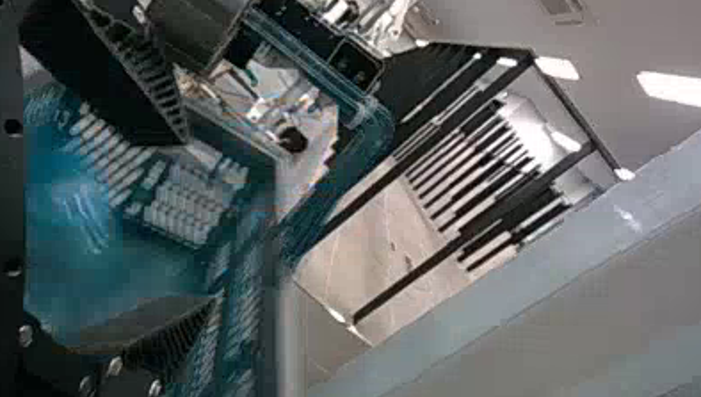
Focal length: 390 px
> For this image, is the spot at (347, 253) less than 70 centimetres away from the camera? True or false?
false
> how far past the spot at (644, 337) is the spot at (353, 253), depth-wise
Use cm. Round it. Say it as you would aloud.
one hundred thirty-four centimetres
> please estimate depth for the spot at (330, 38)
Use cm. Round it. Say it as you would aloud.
thirty-two centimetres
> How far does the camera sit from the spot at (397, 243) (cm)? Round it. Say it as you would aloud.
two hundred seven centimetres
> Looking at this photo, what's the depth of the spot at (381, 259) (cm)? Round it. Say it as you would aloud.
one hundred seventy-one centimetres
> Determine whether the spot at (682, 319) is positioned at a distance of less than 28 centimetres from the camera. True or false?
true
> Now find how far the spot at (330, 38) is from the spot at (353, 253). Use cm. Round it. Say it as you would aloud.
one hundred twenty-four centimetres
